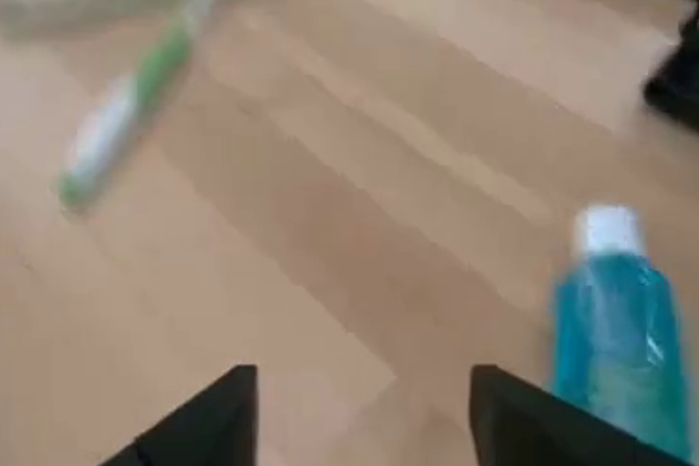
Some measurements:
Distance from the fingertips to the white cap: 14.3cm.
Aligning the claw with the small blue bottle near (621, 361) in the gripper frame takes 8.3cm right and 3.0cm down.
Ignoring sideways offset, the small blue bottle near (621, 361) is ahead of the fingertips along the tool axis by 7.0cm.
